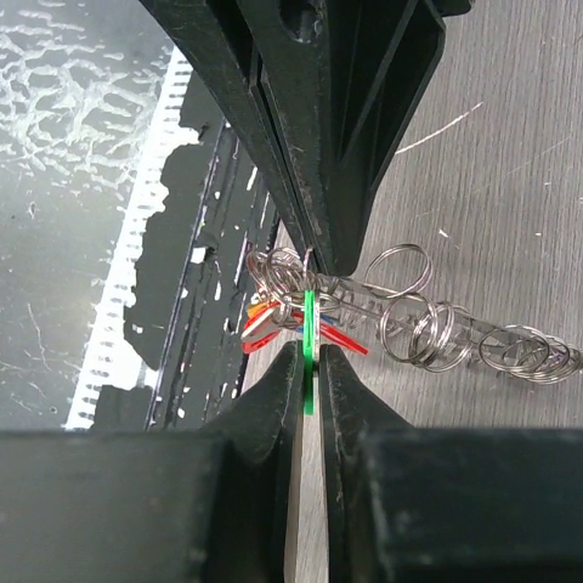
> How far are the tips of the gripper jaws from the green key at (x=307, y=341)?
approx. 0.8 inches
